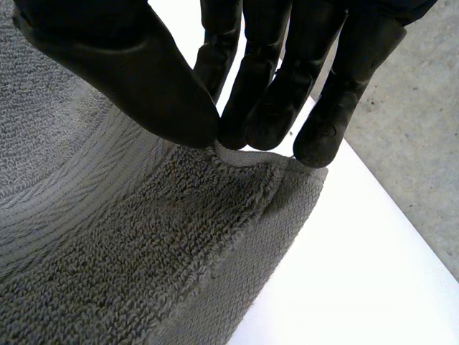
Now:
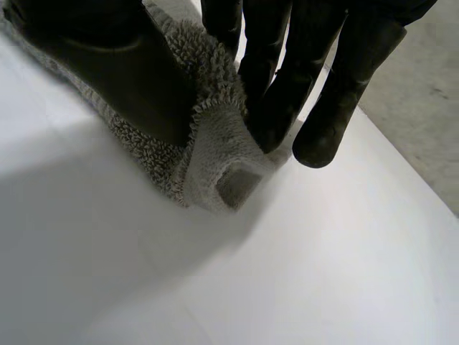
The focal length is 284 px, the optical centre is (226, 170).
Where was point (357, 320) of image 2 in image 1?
out of view
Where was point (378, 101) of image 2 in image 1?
[405, 187]
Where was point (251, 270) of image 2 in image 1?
out of view
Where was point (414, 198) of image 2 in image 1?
[444, 304]
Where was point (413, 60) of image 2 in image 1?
[446, 151]
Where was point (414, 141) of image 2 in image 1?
[445, 234]
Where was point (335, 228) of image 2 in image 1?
out of view
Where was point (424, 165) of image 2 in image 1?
[456, 263]
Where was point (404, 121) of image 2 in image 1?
[434, 211]
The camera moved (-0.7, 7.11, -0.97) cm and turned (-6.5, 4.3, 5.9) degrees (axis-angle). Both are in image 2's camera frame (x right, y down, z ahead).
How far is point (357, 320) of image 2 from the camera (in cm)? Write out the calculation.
Match in image 1: out of view, so can't triangulate
Depth by eye ≈ 26.2 cm
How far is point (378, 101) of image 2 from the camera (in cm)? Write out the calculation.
Match in image 1: (405, 187)
Lens distortion: small
Without the rotation = (405, 187) rotated by (6.5, -4.3, -5.9) degrees = (376, 138)
Shift in y = 138 − 101 = 37 px
Pixels from centre = 138 − 170 = -32 px
Depth = (focal length × move down − pixels from centre × move ahead) / shift = (284 × 7.11 − (-32) × (-0.97)) / 37 = (2019.24 − 31.04) / 37 = 1988.2 / 37 = 53.7 cm
